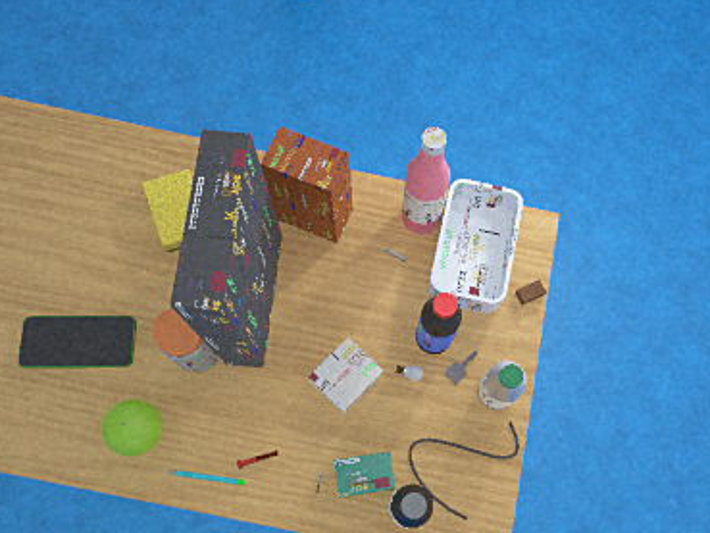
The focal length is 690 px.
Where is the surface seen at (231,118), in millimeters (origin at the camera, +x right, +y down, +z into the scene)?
(-344, -416, 2042)

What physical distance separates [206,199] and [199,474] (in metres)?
0.395

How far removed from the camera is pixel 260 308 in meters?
0.932

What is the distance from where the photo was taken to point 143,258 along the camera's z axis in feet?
3.457

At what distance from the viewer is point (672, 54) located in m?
2.101

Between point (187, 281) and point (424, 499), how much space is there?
36.8cm

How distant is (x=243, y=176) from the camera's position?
774mm

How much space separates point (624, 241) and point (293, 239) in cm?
118.8

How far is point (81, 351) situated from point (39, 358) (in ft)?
0.185

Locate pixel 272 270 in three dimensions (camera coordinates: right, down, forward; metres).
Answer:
(-0.115, 0.007, 0.997)

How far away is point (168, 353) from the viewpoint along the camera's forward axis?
893mm

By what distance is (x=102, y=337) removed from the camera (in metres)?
1.005

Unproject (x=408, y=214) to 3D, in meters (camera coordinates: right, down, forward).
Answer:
(0.080, -0.075, 1.014)

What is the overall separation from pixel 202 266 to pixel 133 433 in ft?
0.967

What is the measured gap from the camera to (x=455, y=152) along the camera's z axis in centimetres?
199.5

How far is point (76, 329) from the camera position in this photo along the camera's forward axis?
101.0 centimetres

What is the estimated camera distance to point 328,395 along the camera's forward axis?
3.118 feet
